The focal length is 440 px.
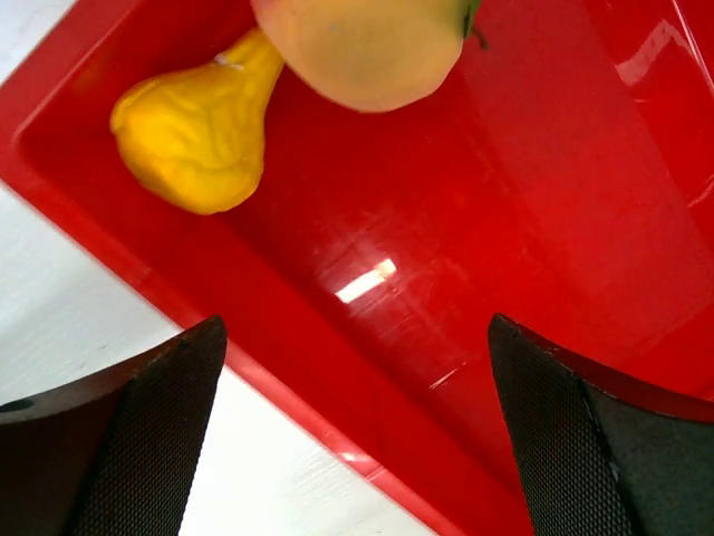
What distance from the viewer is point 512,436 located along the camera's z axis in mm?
126

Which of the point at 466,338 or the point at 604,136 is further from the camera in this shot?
the point at 466,338

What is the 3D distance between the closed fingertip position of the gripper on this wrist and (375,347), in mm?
125

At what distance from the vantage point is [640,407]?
0.231 feet

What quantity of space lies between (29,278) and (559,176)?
0.30 meters

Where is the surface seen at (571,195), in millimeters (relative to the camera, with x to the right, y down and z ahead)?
(123, -41, 245)

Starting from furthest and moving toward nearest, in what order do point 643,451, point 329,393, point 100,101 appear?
point 329,393 → point 100,101 → point 643,451

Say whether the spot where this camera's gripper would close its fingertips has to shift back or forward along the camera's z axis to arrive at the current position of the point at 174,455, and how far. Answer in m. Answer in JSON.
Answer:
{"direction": "back", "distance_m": 0.042}

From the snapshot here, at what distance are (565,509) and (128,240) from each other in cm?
16.6

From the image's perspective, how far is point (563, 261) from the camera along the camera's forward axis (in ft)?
0.85

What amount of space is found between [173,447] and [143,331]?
16.3 centimetres

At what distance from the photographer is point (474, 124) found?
8.84 inches

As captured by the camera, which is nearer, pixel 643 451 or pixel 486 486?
pixel 643 451

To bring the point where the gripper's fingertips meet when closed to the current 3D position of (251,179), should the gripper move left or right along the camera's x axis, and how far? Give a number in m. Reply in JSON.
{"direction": "left", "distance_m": 0.043}

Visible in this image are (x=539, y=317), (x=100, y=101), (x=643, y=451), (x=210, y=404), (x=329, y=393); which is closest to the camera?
(x=643, y=451)

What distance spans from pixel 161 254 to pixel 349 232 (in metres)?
0.10

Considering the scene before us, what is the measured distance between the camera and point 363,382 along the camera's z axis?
0.25 m

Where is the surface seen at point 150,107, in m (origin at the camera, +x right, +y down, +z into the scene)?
(-0.076, -0.059, 0.157)

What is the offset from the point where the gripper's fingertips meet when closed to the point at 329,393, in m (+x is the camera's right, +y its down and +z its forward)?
(-0.013, 0.046, 0.069)

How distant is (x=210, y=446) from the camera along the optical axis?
0.934 feet

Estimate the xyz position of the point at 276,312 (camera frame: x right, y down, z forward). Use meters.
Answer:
(-0.042, 0.023, 0.222)

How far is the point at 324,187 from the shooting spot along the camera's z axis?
22.9cm

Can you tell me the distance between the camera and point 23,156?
0.470 feet

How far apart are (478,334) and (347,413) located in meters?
0.10

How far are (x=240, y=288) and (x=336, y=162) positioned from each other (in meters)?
0.08

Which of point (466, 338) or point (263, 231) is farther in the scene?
point (466, 338)

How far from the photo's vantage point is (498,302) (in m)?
0.27
